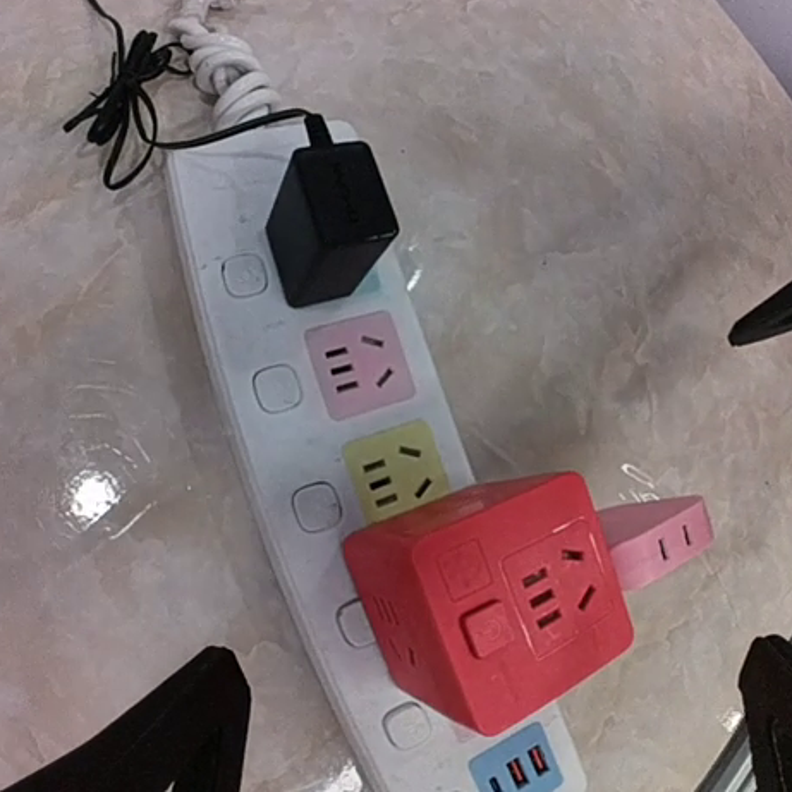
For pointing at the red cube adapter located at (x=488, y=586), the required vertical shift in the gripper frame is down.
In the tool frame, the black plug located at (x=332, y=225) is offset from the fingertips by 1.7 in left, 2.1 in up and 4.1 in forward.
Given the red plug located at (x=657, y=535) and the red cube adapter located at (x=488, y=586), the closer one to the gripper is the red cube adapter.
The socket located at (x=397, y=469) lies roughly 4.7 in from the fingertips.
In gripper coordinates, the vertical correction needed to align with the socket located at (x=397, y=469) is 1.3 in down.
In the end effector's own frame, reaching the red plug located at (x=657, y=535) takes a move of 2.1 in right, 1.5 in down and 3.2 in forward.
